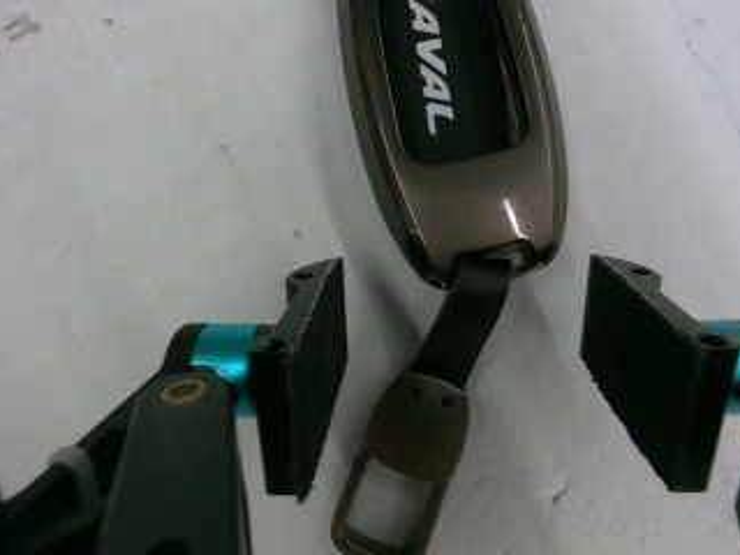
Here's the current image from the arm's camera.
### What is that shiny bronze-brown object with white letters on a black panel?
A car key fob

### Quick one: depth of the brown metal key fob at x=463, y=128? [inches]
3.9in

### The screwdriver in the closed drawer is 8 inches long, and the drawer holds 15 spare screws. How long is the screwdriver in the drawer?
The screwdriver is 8 inches long.

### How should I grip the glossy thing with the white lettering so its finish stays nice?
Gently, by its sides

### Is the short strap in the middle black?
Yes, the short strap is black.

